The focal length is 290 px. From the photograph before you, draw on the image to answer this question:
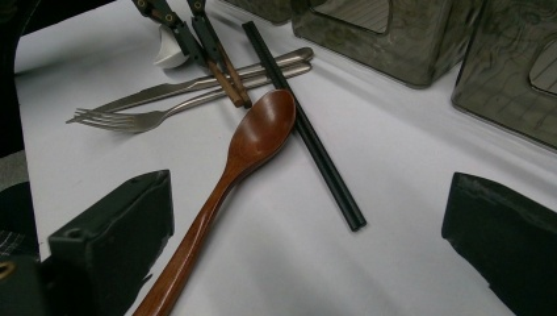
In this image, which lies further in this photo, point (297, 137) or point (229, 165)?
point (297, 137)

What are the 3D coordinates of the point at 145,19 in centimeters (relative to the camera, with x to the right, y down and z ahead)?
(-18.5, -19.2, 39.4)

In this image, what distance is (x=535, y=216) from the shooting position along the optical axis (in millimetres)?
62

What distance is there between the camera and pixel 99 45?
0.364 metres

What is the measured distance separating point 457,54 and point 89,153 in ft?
0.953

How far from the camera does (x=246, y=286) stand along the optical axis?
0.139 m

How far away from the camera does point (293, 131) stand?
7.94 inches

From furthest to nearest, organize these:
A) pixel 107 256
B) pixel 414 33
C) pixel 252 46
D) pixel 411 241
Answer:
pixel 252 46
pixel 414 33
pixel 411 241
pixel 107 256

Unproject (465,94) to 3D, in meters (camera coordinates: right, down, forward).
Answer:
(0.118, -0.040, 0.179)

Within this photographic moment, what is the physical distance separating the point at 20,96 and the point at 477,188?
1.370 feet

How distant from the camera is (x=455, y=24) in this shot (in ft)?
0.593

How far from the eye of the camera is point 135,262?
0.071 m

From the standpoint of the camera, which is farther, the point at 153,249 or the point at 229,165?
the point at 229,165

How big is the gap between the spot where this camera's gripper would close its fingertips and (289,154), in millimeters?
77

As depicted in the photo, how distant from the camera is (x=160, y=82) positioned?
0.907 ft

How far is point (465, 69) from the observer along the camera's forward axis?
6.72 inches

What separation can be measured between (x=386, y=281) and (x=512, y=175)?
9.2 centimetres

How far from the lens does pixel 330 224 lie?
152 mm

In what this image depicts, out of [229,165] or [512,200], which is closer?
[512,200]

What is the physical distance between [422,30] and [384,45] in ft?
0.100

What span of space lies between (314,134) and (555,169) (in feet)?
0.425

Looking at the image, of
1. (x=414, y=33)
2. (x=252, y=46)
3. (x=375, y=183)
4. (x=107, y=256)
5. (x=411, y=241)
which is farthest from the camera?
(x=252, y=46)

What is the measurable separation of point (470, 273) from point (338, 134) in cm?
10.4

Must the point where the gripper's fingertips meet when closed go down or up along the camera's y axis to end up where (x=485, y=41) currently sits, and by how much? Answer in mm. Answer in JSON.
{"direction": "up", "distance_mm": 70}

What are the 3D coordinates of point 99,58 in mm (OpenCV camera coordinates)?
(-214, -119, 339)

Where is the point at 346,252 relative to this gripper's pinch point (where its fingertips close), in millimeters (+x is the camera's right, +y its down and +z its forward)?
(25, 40, 29)

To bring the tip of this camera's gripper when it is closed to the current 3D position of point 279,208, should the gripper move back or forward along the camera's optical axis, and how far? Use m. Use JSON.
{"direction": "forward", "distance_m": 0.052}
